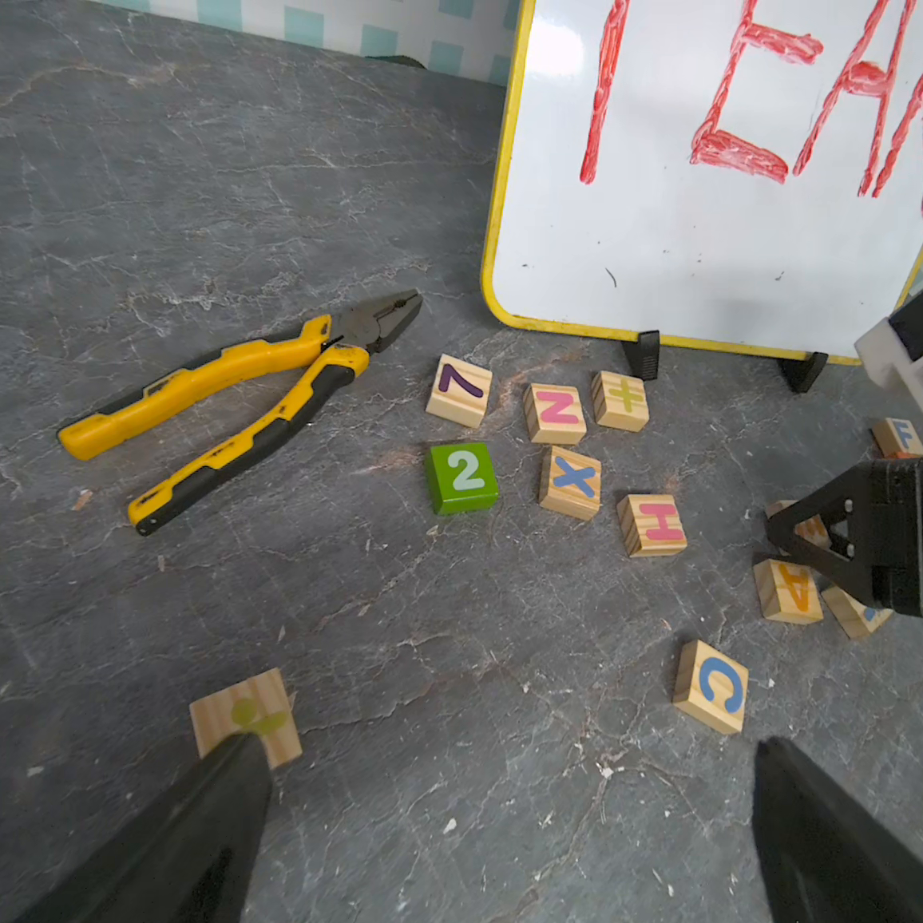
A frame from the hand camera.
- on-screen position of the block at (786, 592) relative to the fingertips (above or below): Above.
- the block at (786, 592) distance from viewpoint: 11.8 inches.
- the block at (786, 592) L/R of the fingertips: Right.
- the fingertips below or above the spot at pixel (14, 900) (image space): Above.
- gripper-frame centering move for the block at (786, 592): Right by 6.2 inches, down by 4.2 inches.
